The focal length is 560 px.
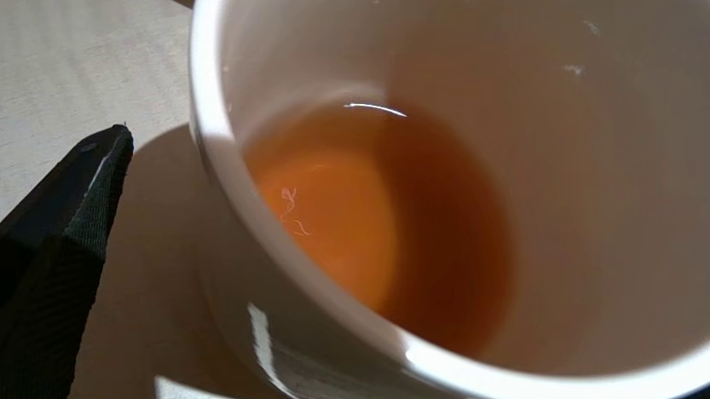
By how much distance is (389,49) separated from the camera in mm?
131

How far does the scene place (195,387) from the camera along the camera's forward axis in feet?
0.514

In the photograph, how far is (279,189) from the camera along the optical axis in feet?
0.493

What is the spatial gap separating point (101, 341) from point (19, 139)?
7.3 centimetres

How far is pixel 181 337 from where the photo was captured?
6.32 inches

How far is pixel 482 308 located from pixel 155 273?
0.312ft

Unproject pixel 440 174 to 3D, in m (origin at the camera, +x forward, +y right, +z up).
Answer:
(0.153, 0.022, 0.007)

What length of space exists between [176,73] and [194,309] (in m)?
0.086

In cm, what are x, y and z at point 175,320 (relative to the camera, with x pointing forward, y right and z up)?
(16.1, -5.4, -3.6)

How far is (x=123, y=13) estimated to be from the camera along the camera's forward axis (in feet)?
0.647

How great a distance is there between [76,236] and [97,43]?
0.423 ft

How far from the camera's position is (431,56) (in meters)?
0.131

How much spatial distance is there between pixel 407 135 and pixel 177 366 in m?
0.093

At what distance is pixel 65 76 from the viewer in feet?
0.595

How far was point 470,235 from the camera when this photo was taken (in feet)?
0.485

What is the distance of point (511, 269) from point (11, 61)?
174mm

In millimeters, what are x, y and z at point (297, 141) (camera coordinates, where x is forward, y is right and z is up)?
(151, -16, 16)

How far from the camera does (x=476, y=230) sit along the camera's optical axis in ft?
0.483
